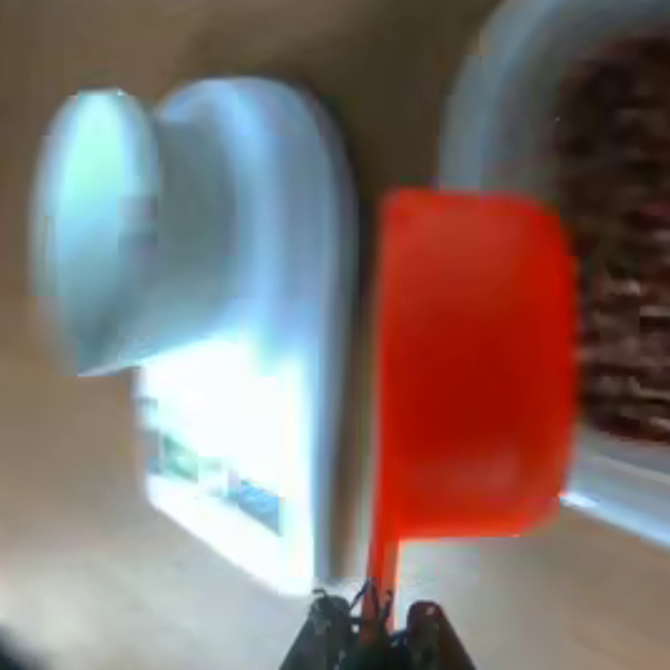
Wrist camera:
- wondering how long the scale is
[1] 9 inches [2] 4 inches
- [1] 9 inches
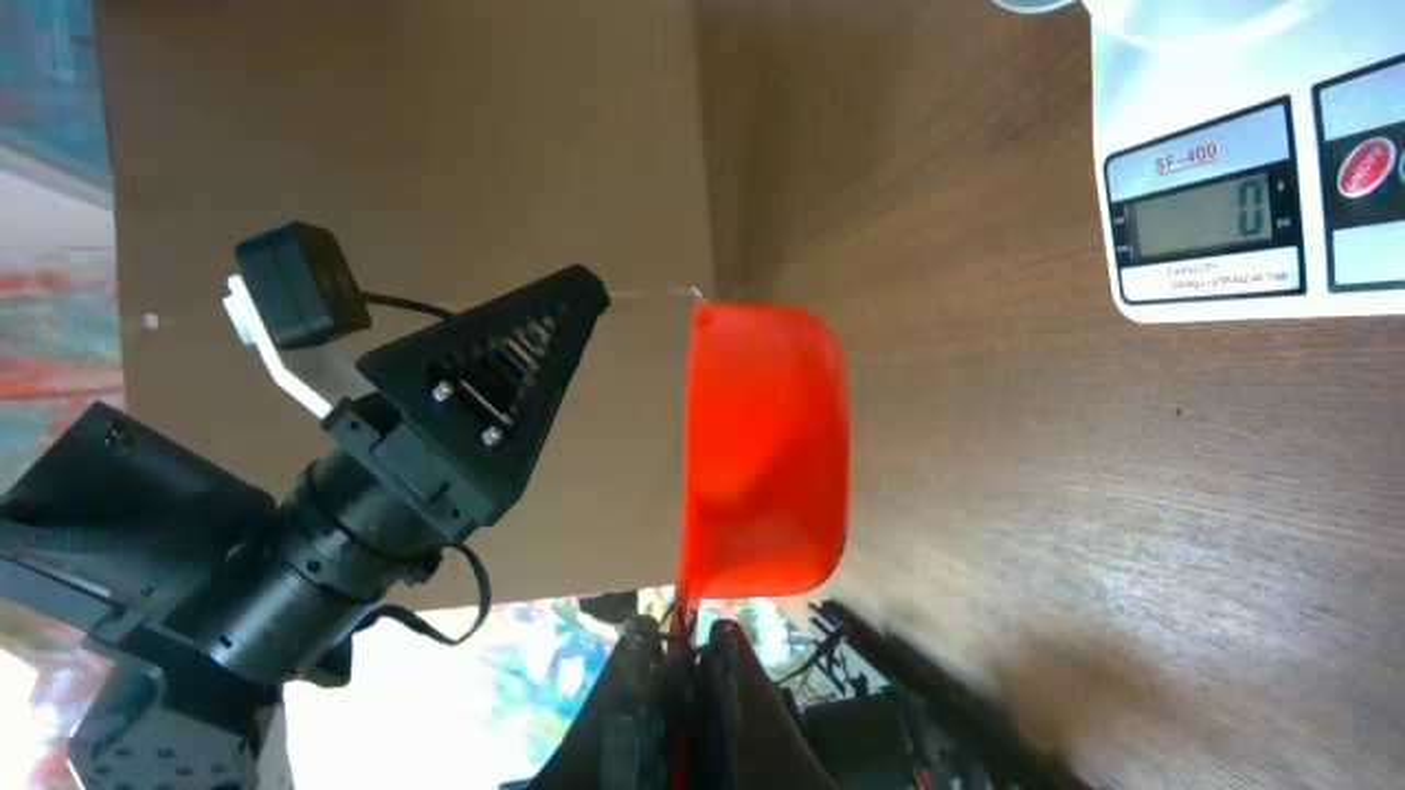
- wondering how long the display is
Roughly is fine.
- 2 inches.
